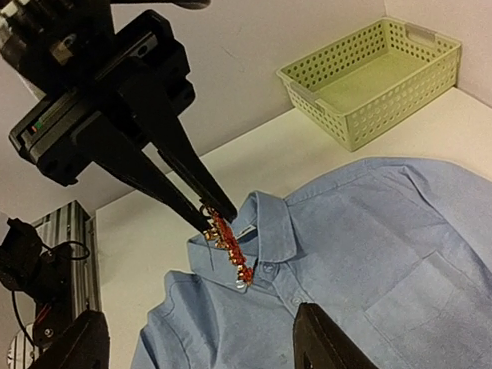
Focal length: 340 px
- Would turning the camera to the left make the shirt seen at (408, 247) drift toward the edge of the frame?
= yes
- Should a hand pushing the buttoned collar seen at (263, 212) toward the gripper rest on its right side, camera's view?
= yes
